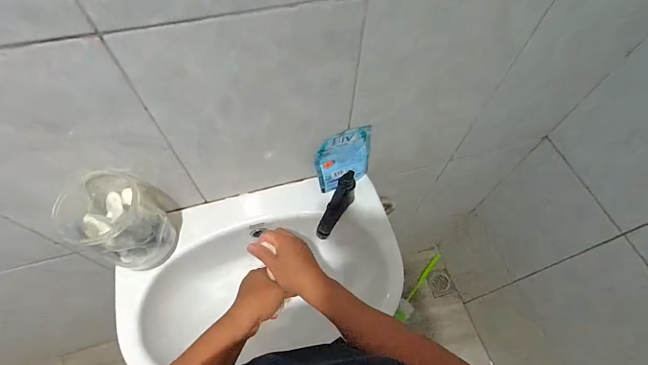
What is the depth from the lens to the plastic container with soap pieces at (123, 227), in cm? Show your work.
Opposite edges: (61, 193), (176, 247)
Physical size across the line of sight ≈ 18.2 cm
Size in pixels = √((176 − 61)² + (247 − 193)²) = 127 px
Focal length ≈ 320 px
Distance from the camera = focal length × physical size ÷ size in pixels = 320 × 18.2 ÷ 127 = 45.9 cm
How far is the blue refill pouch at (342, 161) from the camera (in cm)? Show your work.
Opposite edges: (370, 125), (322, 192)
Physical size across the line of sight ≈ 14.0 cm
Size in pixels = √((370 − 322)² + (192 − 125)²) = 82 px
Distance from the camera = focal length × physical size ÷ size in pixels = 320 × 14.0 ÷ 82 = 54.6 cm
